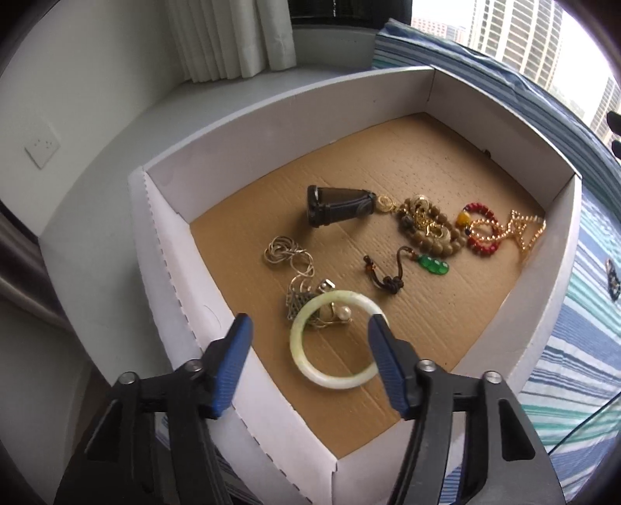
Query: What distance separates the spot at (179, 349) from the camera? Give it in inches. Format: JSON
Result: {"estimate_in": 3.9}
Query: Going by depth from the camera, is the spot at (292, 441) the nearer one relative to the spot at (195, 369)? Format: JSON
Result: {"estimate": false}
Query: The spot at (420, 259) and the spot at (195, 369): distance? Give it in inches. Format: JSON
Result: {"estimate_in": 8.3}
